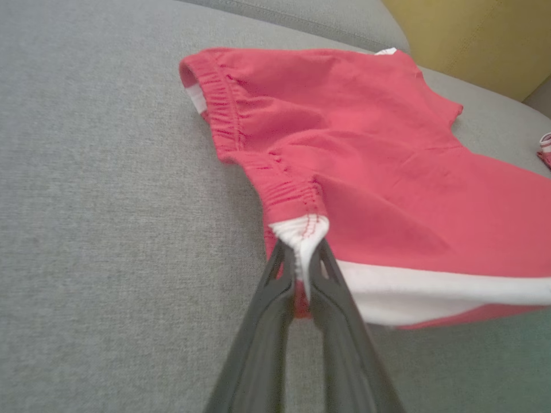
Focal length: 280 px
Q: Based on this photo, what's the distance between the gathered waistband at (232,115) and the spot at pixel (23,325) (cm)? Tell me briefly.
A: About 14.9 centimeters, straight-line.
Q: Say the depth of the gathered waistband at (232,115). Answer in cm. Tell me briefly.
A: Roughly 18.0 centimeters.
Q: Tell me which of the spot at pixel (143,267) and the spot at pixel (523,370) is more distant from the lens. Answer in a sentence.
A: The spot at pixel (523,370) is farther.
